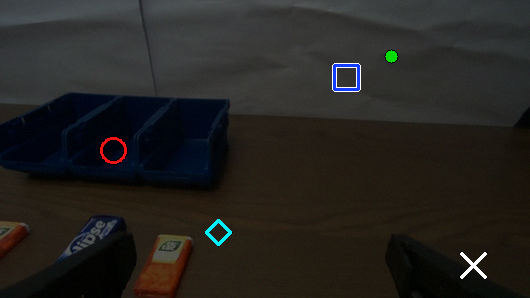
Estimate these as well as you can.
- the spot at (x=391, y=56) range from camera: 51.2 cm.
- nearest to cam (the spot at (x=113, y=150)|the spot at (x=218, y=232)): The spot at (x=218, y=232).
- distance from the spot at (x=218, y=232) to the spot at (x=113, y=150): 25.7 cm.
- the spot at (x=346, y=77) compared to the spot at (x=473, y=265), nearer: The spot at (x=473, y=265).
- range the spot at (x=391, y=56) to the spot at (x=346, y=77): 8.8 cm.
